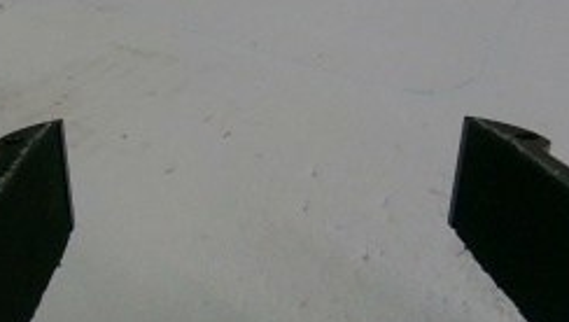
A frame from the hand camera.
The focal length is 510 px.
### How far does point (x=460, y=271) lie from the point of view of this shot?
[A] 7.7cm
[B] 36.8cm
[C] 3.5cm
[D] 16.9cm
[D] 16.9cm

### Farther one, point (x=180, y=143) or point (x=542, y=211)?
[A] point (x=180, y=143)
[B] point (x=542, y=211)
[A] point (x=180, y=143)

### how far away is point (x=164, y=260) from the camera in this shot
[A] 16.3cm
[B] 32.4cm
[C] 64.3cm
[A] 16.3cm

### Point (x=399, y=183) or point (x=509, y=134): which one is nearer the camera?
[A] point (x=399, y=183)
[B] point (x=509, y=134)
[B] point (x=509, y=134)

### How far does point (x=290, y=143) lie from the point of view of this shot?
[A] 21.5cm
[B] 30.8cm
[A] 21.5cm

### Distance, point (x=399, y=183) to point (x=509, y=134)?
[A] 26.1cm
[B] 10.8cm
[C] 16.8cm
[D] 40.7cm
[B] 10.8cm

### How far does point (x=290, y=143) sit from point (x=542, y=211)?
[A] 35.6cm
[B] 13.7cm
[C] 22.1cm
[B] 13.7cm

